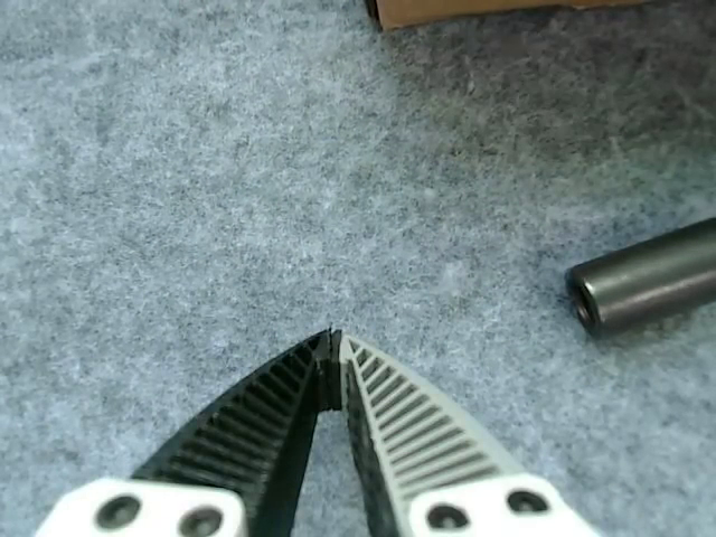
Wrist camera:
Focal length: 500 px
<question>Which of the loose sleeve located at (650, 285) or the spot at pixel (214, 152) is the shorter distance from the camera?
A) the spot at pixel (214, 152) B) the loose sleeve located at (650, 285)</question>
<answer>B</answer>
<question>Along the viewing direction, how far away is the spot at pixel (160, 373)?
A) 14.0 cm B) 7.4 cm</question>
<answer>A</answer>
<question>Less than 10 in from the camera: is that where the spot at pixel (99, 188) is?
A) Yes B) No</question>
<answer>A</answer>
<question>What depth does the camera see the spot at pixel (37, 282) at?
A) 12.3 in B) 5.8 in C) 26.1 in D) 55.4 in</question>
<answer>B</answer>
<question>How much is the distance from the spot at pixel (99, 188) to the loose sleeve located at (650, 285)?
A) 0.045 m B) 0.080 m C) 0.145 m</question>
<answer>C</answer>
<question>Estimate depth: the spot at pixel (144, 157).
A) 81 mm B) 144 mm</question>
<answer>B</answer>
